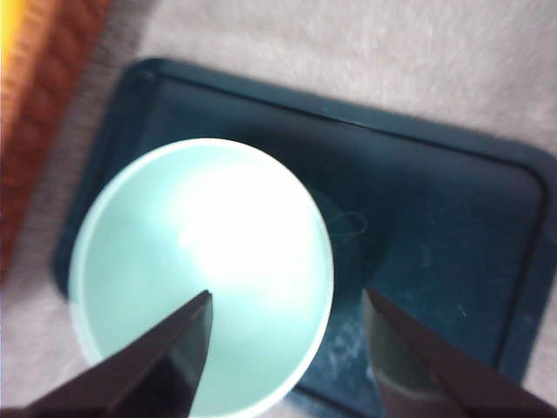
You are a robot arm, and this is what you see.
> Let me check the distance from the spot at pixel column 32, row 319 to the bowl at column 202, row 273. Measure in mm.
about 128 mm
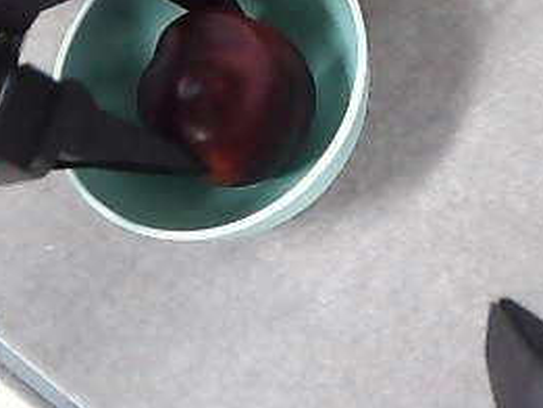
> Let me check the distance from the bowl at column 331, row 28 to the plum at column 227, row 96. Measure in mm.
about 53 mm
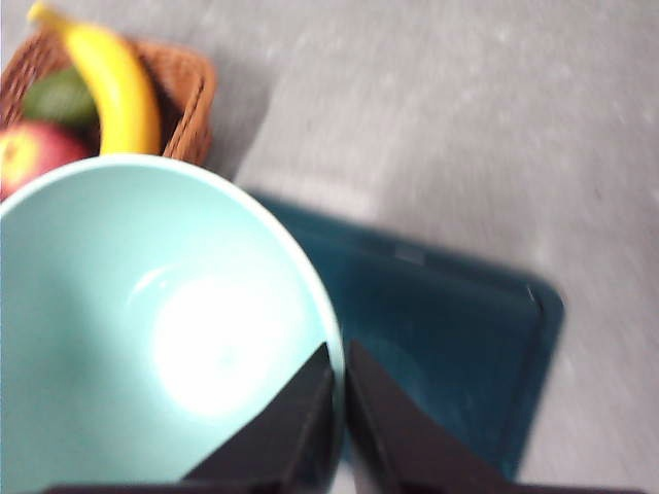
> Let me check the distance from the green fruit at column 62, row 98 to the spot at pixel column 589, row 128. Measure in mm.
about 396 mm
